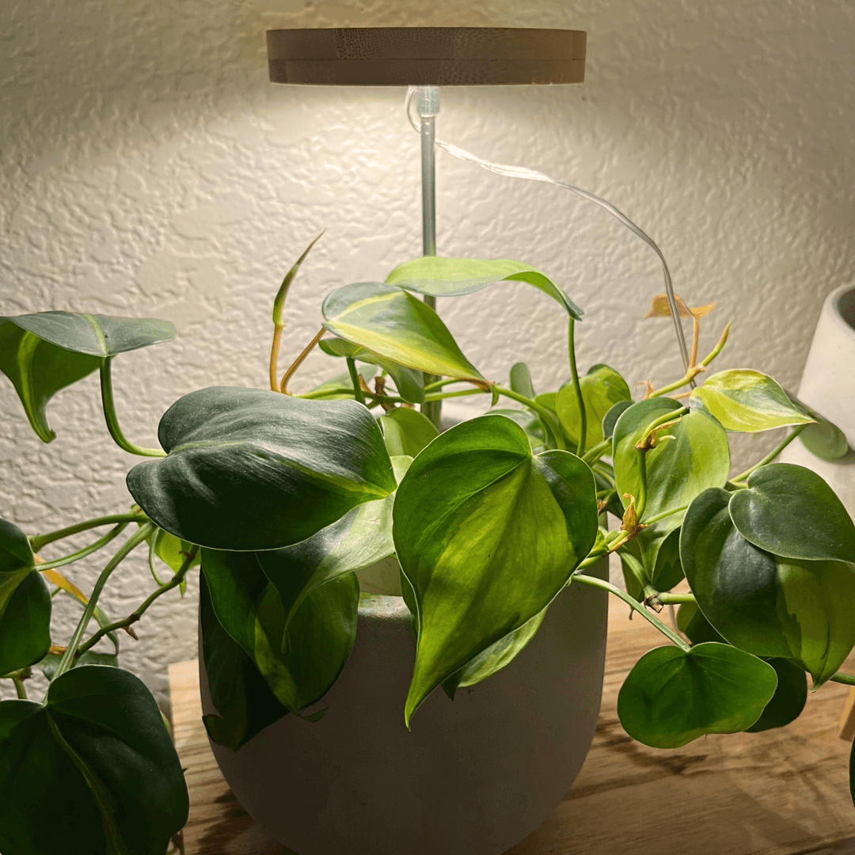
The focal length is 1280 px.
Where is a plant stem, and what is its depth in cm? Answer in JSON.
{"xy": [97, 590], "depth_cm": 38.2}
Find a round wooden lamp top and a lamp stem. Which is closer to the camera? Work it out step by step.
Round wooden lamp top: at (426, 55), depth ≈ 44.2 cm
Lamp stem: at (428, 202), depth ≈ 51.6 cm
Depths: 44.2 < 51.6
Closer: round wooden lamp top
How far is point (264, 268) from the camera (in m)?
0.643
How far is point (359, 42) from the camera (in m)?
0.446
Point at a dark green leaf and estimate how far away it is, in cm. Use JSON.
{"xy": [485, 540], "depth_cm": 32.6}
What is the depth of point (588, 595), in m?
0.378
